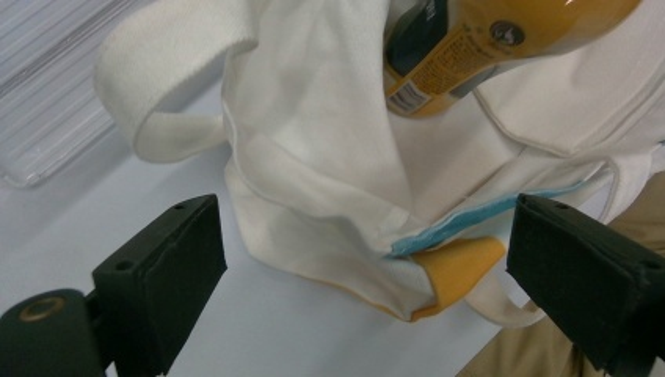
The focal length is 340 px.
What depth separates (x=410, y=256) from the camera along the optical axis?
5.91 inches

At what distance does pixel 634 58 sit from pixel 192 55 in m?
0.25

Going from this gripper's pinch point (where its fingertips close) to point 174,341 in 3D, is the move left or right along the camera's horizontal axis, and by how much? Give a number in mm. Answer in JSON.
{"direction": "left", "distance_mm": 43}

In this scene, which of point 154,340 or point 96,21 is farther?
point 96,21

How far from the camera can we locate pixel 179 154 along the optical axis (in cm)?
15.5

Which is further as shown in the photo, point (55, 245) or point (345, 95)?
point (55, 245)

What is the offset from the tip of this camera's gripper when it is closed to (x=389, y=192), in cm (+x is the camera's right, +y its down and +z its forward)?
(1.8, -0.6, 5.4)

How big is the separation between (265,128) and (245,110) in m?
0.01

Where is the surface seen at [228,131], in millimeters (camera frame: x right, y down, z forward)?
(-46, -26, 151)

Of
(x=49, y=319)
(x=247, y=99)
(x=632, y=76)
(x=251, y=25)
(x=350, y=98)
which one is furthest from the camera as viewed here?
(x=632, y=76)

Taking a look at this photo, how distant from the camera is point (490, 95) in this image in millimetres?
230

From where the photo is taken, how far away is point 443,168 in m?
0.23

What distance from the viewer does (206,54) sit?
0.10 m

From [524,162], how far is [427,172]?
2.35 inches

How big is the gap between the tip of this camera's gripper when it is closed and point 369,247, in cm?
2.6

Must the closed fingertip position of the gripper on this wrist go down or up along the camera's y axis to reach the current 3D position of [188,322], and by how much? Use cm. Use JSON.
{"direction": "down", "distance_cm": 2.3}

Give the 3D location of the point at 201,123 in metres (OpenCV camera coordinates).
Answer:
(-0.065, -0.032, 0.168)

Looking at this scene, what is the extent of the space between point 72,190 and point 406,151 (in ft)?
0.66

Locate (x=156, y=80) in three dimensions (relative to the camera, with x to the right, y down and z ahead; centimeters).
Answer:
(-5.0, -3.1, 9.6)

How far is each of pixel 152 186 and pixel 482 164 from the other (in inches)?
8.23

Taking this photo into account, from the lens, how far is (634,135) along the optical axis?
0.18 metres

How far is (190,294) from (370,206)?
0.335ft

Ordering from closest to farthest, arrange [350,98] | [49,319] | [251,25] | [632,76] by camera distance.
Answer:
[49,319] < [251,25] < [350,98] < [632,76]

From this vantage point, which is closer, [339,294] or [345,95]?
[345,95]

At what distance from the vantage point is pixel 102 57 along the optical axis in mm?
99

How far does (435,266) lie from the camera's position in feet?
0.49

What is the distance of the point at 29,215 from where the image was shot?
18.9cm
